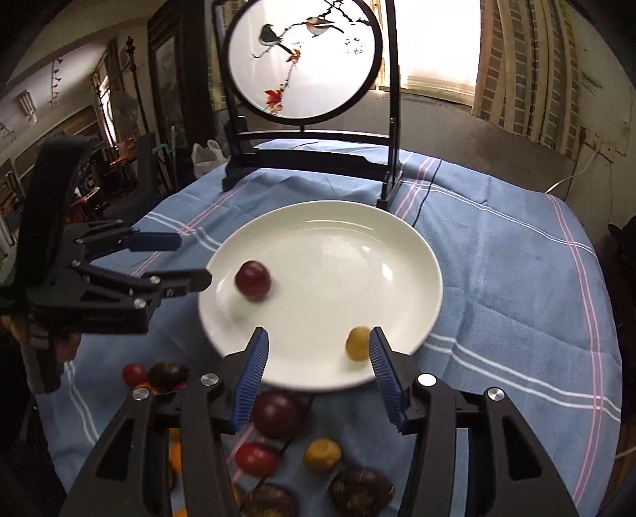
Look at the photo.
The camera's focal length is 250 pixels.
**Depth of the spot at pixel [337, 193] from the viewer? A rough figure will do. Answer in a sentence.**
The camera is 43 cm from the spot at pixel [337, 193].

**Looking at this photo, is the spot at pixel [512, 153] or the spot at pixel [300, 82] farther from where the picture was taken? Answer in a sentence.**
The spot at pixel [512, 153] is further away.

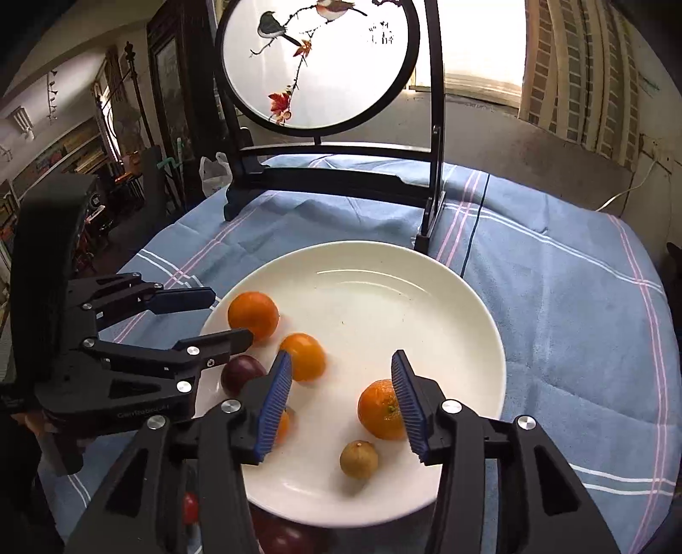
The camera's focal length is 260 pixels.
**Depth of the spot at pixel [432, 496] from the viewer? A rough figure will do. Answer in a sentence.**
The camera is 11 cm from the spot at pixel [432, 496].

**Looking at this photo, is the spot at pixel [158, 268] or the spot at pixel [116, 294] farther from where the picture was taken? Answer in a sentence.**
The spot at pixel [158, 268] is further away.

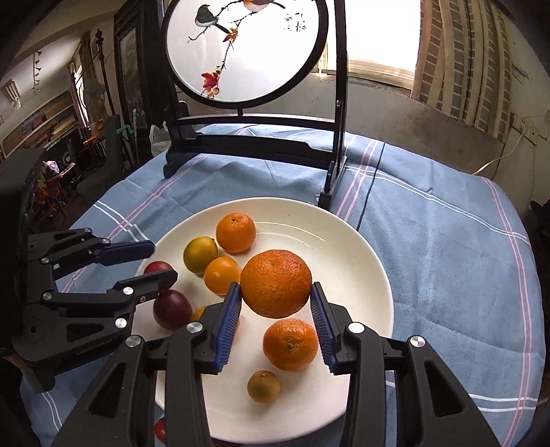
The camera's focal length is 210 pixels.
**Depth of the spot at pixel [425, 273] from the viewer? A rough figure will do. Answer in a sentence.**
The camera is 21 cm from the spot at pixel [425, 273].

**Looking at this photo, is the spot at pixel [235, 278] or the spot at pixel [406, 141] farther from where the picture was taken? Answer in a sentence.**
The spot at pixel [406, 141] is further away.

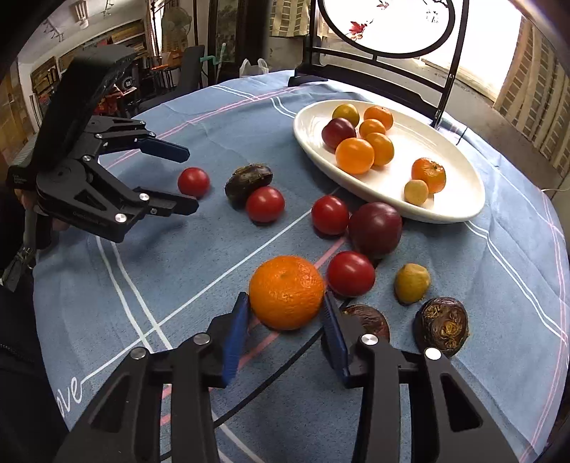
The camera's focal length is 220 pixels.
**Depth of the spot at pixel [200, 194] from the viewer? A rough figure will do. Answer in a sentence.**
The camera is 19 cm from the spot at pixel [200, 194].

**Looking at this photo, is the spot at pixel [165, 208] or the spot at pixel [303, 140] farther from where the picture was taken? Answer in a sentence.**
The spot at pixel [303, 140] is further away.

